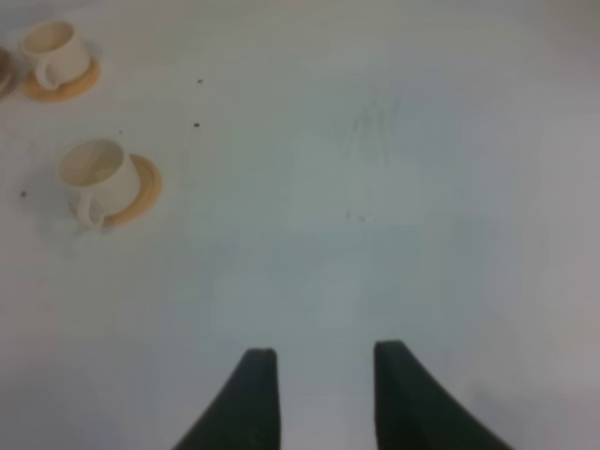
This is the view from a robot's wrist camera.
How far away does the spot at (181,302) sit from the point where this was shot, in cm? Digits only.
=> 36.9
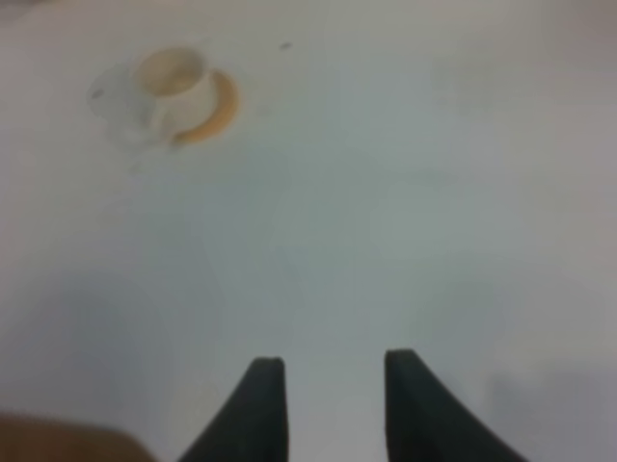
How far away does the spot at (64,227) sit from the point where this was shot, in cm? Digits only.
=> 38.1
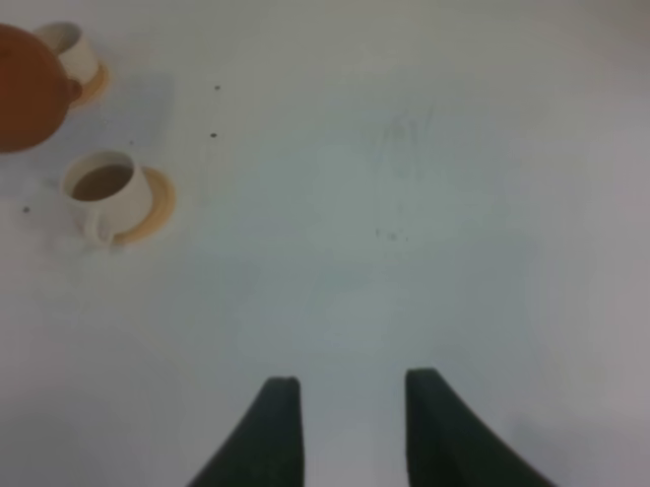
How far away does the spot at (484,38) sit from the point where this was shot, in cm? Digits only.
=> 53.6
